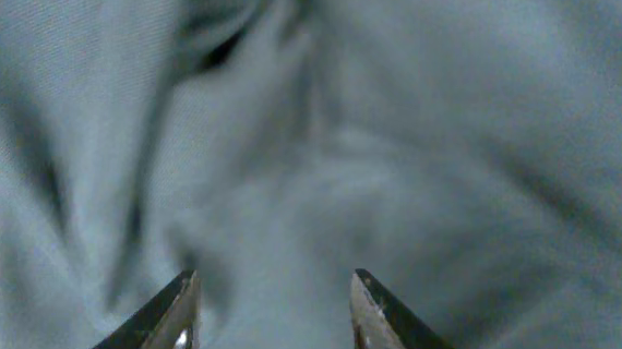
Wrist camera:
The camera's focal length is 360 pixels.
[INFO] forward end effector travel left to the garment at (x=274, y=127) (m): 0.08
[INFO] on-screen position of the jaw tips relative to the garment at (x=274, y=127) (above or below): below
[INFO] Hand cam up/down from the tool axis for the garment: up
